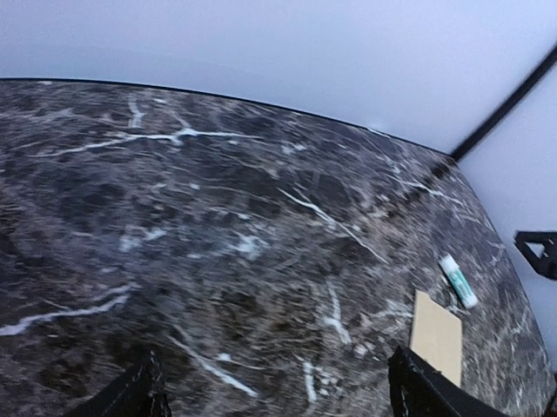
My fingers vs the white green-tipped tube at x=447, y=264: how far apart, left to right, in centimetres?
That's 27.5 cm to the right.
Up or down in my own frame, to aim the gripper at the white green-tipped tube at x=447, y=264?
The gripper should go down.
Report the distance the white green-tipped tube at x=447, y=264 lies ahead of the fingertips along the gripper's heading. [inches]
I'd say 11.0 in.
